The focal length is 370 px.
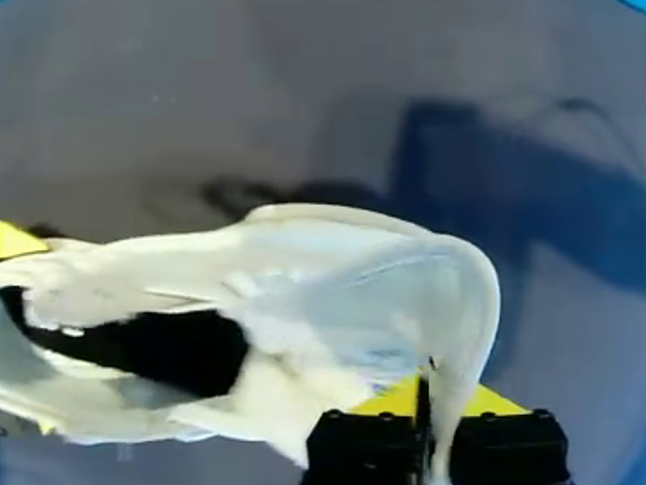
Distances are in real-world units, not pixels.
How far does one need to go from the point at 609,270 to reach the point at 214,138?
298mm

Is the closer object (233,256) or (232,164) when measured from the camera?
(233,256)

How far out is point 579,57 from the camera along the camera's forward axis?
0.222 metres

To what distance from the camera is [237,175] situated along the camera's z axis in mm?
210

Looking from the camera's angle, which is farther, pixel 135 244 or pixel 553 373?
pixel 553 373

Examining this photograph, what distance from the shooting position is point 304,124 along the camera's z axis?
21.2 centimetres

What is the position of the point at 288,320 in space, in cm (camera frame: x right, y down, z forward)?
(-1.8, 3.8, 18.2)

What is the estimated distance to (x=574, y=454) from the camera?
22.5cm

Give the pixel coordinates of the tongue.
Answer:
(450, 291)

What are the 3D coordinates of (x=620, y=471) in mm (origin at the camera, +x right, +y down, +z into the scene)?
(273, 242, 230)

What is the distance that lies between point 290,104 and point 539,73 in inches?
7.12

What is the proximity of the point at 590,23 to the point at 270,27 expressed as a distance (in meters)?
0.269

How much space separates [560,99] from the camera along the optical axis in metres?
0.221

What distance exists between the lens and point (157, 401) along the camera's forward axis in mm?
191

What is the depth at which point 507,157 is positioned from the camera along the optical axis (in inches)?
8.62

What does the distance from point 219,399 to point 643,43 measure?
46.8 centimetres

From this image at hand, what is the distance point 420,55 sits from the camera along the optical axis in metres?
0.215
